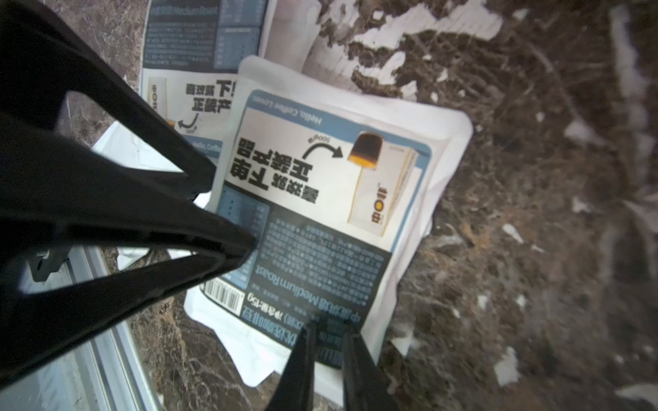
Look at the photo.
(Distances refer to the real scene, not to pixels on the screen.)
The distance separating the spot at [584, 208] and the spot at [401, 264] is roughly 6 cm.
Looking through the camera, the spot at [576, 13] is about 8 cm away.
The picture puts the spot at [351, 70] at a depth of 12 cm.
